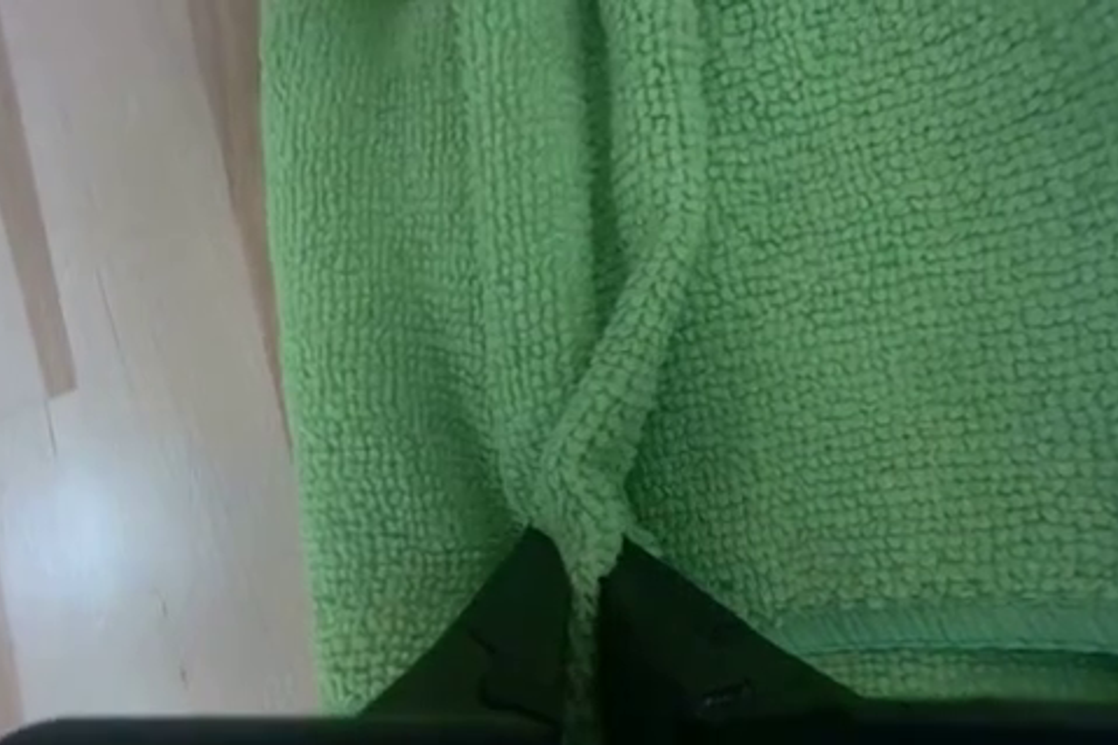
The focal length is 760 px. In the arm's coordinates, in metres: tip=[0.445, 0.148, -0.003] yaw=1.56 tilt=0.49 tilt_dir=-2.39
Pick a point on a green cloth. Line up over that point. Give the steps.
Green cloth: pixel (752, 269)
Going straight down, the gripper lands at: (569, 547)
Error right in the image ≈ 0.026 m
Error up in the image ≈ 0.040 m
Image right, in the arm's axes = (cos(yaw), sin(yaw)) = (cos(1.56), sin(1.56)) = (0.011, 1.000)
Image up, in the arm's axes = (-sin(yaw), cos(yaw)) = (-1.000, 0.011)
Move = error right × image right + error up × image up = 0.026 × (0.011, 1.000) + 0.040 × (-1.000, 0.011) = (-0.040, 0.026) m
Goal = tip + move = (0.445, 0.148) + (-0.040, 0.026) = (0.405, 0.174) m
Distance to move = √((-0.040)² + 0.026²) = 0.048 m
Lined up before moving (within 0.02 m)? 0.048 ≥ 0.02, so no
